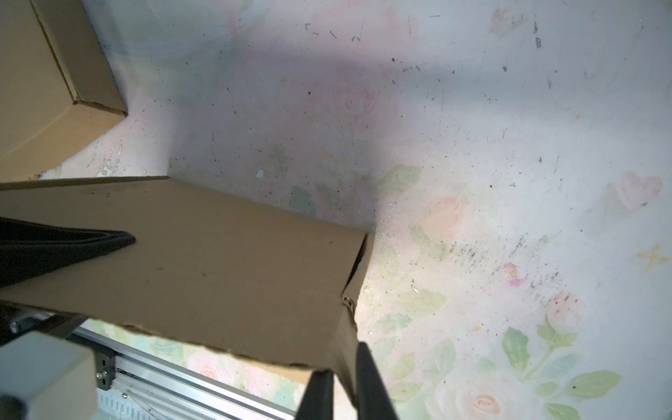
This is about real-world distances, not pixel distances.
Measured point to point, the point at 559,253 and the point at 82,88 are 55.3 centimeters apart.
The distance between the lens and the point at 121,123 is 32.0 centimeters.
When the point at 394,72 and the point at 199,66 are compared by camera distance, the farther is the point at 199,66.
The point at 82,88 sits 27.1 centimeters from the camera.
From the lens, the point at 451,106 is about 24.5 centimeters away.
